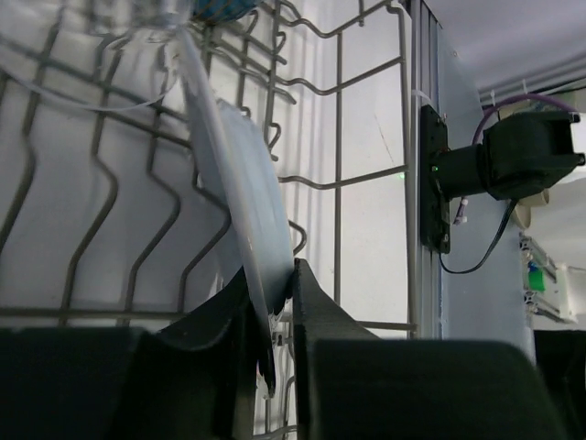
<question>The spot at pixel (121, 68) is how far from the camera (meters)?</question>
<answer>about 0.195 m</answer>
<question>the spot at pixel (336, 37) further from lens than the spot at pixel (41, 158)</question>
<answer>yes</answer>
<question>Give me the depth of the spot at pixel (350, 175). In meters, please.</question>
<answer>about 0.350 m</answer>
<question>The spot at pixel (507, 175) nearer to the lens than the spot at pixel (224, 235)?</question>
<answer>no</answer>
